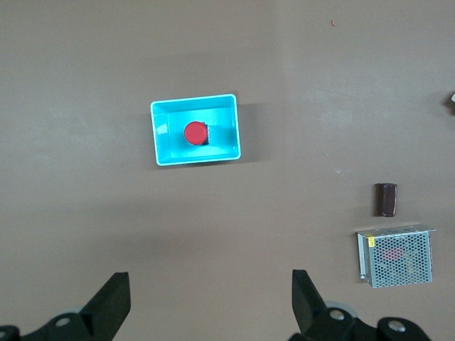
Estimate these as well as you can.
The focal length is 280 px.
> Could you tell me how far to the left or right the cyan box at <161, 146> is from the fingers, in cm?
The side offset from the fingertips to the cyan box at <161, 146> works out to 11 cm to the left.
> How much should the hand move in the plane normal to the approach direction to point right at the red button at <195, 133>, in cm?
Aligning the claw with the red button at <195, 133> in gripper coordinates takes 5 cm to the left and 10 cm up.
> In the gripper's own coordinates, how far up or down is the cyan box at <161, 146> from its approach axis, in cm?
In the gripper's frame, the vertical correction needed to align with the cyan box at <161, 146> is 8 cm up.
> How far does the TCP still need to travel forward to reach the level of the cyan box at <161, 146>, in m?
The remaining forward travel before the fingers are even with the cyan box at <161, 146> is 0.34 m.
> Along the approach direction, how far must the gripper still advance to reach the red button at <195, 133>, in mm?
In the gripper's forward direction, the gap from the tips to the red button at <195, 133> measures 303 mm.
